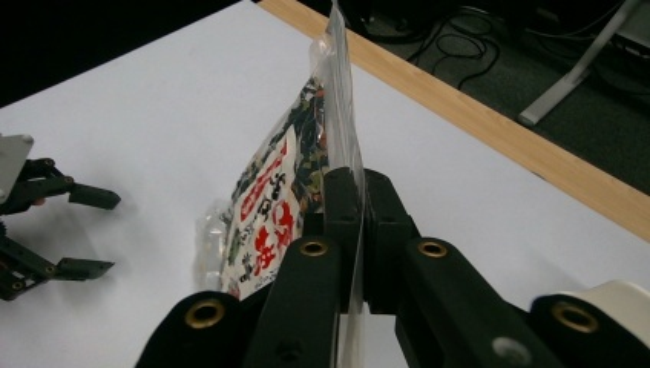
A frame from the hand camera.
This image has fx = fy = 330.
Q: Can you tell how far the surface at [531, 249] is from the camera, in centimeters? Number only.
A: 32.6
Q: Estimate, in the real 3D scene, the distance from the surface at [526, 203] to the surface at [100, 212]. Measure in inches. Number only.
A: 17.9
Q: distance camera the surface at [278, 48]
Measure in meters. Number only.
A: 0.502
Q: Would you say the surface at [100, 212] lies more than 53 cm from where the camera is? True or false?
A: false
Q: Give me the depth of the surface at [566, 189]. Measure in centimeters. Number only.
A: 38.3
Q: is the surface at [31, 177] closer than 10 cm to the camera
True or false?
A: false
